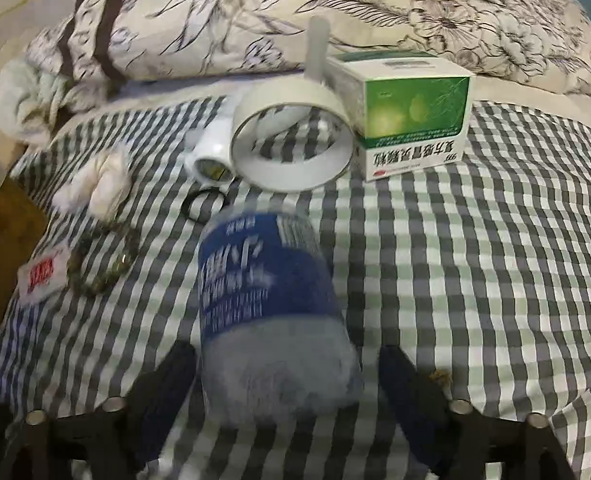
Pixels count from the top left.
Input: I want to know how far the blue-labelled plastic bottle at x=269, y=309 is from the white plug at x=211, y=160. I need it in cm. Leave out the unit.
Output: 14.9
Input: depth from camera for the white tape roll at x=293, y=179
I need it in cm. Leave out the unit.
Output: 21.8
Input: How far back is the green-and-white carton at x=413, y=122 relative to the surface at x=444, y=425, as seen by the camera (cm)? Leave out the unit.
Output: 11.3
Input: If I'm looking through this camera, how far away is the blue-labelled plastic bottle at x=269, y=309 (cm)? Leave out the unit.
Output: 9.5
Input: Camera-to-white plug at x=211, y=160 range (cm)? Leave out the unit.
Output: 20.8
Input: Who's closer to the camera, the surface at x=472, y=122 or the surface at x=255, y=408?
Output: surface at x=255, y=408
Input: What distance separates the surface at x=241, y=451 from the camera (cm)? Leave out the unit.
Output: 10.9
